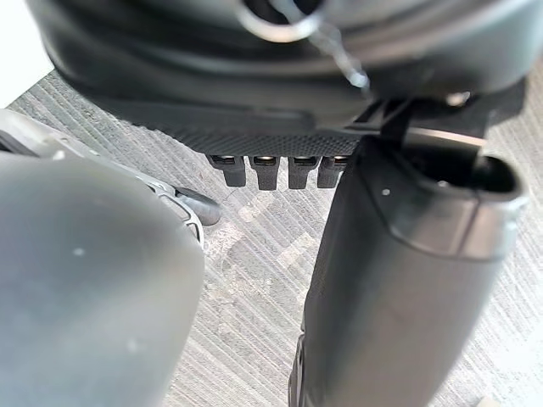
In camera coordinates, pixel (x=120, y=154) has a depth of 55cm.
From the viewpoint of this photo, pixel (x=300, y=354) is 9cm away.
The camera depth at pixel (x=374, y=189) is 6cm.
Along the camera's viewing axis, pixel (x=405, y=43) is 4cm out.
The camera depth at pixel (x=273, y=355) is 69cm.
The camera depth at pixel (x=431, y=33) is 4cm.
The depth of pixel (x=474, y=287) is 5cm.
distance from pixel (x=474, y=287) to pixel (x=300, y=354) is roughly 6cm
